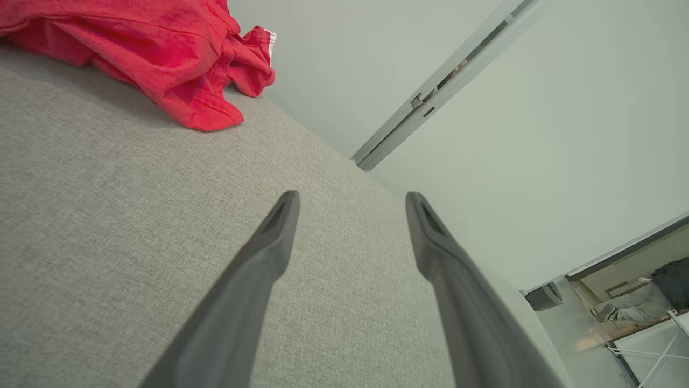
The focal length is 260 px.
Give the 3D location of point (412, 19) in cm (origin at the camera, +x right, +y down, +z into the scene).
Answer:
(14.9, -36.1, 56.7)

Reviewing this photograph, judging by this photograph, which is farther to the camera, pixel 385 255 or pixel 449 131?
pixel 449 131

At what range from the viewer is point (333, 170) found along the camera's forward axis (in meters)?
0.39

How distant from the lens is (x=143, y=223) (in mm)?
175

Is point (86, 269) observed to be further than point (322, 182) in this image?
No

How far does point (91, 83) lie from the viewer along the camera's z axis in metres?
0.22

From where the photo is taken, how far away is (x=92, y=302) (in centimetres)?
13.6

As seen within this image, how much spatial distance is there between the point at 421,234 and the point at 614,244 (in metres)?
1.33

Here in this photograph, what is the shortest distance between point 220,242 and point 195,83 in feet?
0.59

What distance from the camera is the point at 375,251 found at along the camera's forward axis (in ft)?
1.06

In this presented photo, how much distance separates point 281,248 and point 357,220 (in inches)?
10.25

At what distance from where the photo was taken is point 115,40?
19.1 cm

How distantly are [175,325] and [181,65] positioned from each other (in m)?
0.20

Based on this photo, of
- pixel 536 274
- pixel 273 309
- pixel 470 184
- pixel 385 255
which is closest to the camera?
pixel 273 309

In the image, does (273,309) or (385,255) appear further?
(385,255)

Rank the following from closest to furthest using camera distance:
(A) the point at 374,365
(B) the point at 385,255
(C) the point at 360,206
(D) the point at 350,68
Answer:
(A) the point at 374,365 < (B) the point at 385,255 < (C) the point at 360,206 < (D) the point at 350,68

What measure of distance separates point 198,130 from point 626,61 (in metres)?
0.90

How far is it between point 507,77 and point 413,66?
232 mm

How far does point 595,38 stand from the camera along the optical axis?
560 mm

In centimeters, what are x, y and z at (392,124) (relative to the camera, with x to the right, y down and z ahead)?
(13.0, -16.5, 71.0)

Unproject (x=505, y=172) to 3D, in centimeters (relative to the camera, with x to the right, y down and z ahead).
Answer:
(48.2, -3.7, 78.1)

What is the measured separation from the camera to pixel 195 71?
23.8 centimetres

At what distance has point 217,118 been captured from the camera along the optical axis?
276mm
